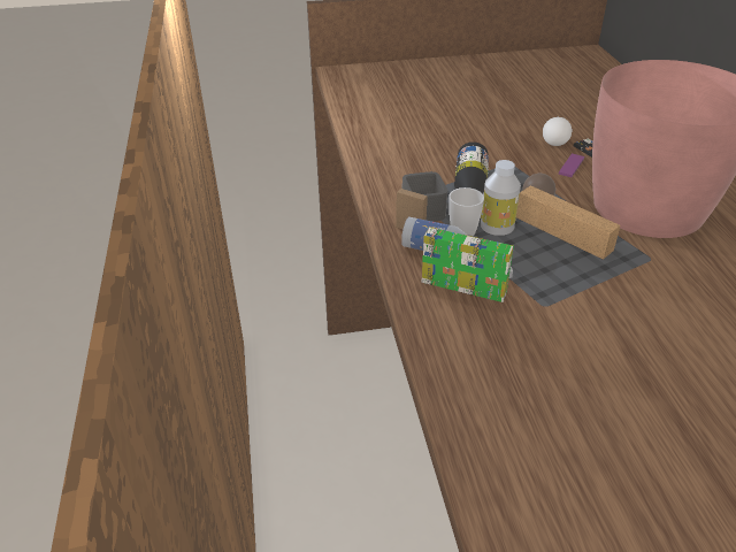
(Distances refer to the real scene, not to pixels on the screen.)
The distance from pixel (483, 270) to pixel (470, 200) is 7.5 inches.
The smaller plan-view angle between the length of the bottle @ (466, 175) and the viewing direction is 9°.
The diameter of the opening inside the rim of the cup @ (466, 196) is 2.1 inches.
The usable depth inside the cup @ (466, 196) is 2.5 inches.
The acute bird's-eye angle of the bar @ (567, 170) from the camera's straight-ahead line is 30°.
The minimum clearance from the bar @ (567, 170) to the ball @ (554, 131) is 1.1 inches.
